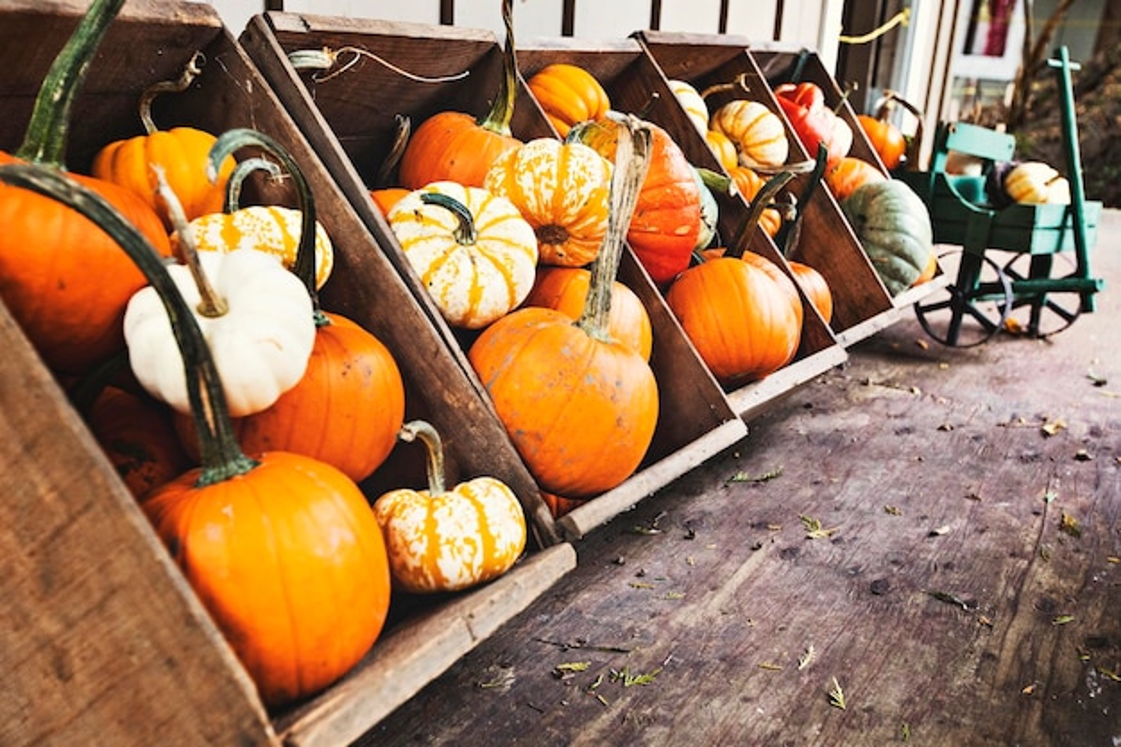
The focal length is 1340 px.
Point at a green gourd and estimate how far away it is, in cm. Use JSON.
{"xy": [892, 231], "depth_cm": 154.6}
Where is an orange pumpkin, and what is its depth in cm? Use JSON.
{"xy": [330, 405], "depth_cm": 78.5}
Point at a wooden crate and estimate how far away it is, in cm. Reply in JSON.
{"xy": [366, 145], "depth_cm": 110.6}
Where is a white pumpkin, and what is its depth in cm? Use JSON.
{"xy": [230, 335], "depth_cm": 69.5}
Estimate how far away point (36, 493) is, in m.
0.622
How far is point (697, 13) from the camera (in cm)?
181.2
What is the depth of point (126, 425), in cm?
76.4
